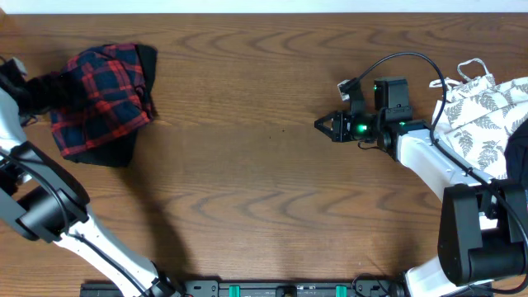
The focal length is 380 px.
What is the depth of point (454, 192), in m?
0.46
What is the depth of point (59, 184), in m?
0.52
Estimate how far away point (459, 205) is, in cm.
45.3
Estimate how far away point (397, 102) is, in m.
0.70
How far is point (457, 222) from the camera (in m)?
0.45
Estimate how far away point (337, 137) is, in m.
0.78
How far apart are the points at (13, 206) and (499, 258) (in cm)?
62.3
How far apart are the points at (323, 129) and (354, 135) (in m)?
0.09
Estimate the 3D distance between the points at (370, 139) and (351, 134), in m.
0.04
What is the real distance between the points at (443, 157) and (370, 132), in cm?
23.1
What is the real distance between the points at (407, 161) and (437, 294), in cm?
21.4
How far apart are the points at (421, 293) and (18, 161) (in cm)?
64.8
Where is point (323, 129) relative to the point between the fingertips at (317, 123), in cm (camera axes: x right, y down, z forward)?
1.2, 1.6, -2.3
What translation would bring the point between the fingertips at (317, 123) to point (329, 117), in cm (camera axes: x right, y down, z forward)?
2.1, -1.0, -4.2
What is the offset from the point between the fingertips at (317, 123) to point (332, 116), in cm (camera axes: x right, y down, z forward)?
2.5, -1.1, -5.0
